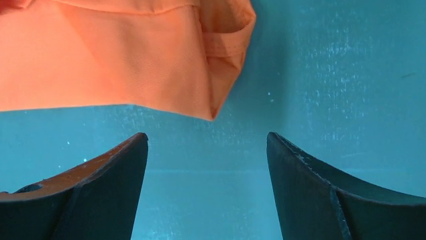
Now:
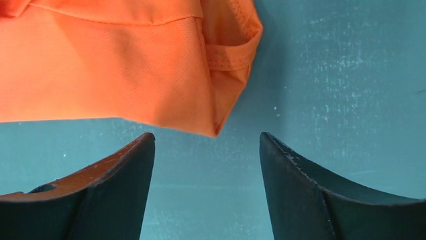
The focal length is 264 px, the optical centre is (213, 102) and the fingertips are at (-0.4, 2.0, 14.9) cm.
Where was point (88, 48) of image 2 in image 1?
[93, 37]
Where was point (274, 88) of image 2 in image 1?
[267, 74]
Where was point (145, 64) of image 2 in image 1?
[147, 51]
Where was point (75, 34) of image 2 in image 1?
[80, 24]
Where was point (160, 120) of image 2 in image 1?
[160, 104]
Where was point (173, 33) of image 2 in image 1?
[172, 21]
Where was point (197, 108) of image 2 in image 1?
[195, 92]
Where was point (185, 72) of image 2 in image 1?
[183, 58]
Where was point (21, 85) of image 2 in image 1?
[27, 74]
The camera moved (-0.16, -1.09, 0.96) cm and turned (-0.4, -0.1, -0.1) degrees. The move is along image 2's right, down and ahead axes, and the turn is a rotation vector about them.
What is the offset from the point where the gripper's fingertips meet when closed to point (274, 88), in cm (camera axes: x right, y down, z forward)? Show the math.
In image 1: (267, 74)
Lens distortion: small
Without the rotation = (267, 74) rotated by (0.4, 0.1, 0.1) degrees = (268, 72)
Parallax in y = 72 − 88 = -16 px
Pixels from centre = 72 − 102 = -30 px
Depth = (focal length × move down − pixels from centre × move ahead) / parallax = (264 × (-1.09) − (-30) × 0.96) / (-16) = (-287.76 − (-28.8)) / (-16) = -258.96 / (-16) = 16.2 cm
Right of the camera = (x − centre x) × depth / focal length = (274 − 213) × 16.2 / 264 = 3.7 cm
Down from the camera = (y − centre y) × depth / focal length = (88 − 102) × 16.2 / 264 = -0.9 cm
Offset = (right, down, depth) − fingertips = (3.7, -0.9, 16.2) − (-0.4, 2.0, 14.9) = (4.1, -2.9, 1.3) cm
Is that point where the fingertips would close? no
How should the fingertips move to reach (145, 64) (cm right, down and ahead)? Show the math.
In image 1: (147, 51)
Lens distortion: small
Without the rotation = (147, 51) rotated by (0.4, 0.1, 0.1) degrees = (147, 49)
Parallax in y = 49 − 64 = -15 px
Pixels from centre = 49 − 102 = -53 px
Depth = (focal length × move down − pixels from centre × move ahead) / parallax = (264 × (-1.09) − (-53) × 0.96) / (-15) = (-287.76 − (-50.88)) / (-15) = -236.88 / (-15) = 15.8 cm
Right of the camera = (x − centre x) × depth / focal length = (145 − 213) × 15.8 / 264 = -4.1 cm
Down from the camera = (y − centre y) × depth / focal length = (64 − 102) × 15.8 / 264 = -2.3 cm
Offset = (right, down, depth) − fingertips = (-4.1, -2.3, 15.8) − (-0.4, 2.0, 14.9) = (-3.7, -4.3, 0.9) cm
Is that point where the fingertips would close? no
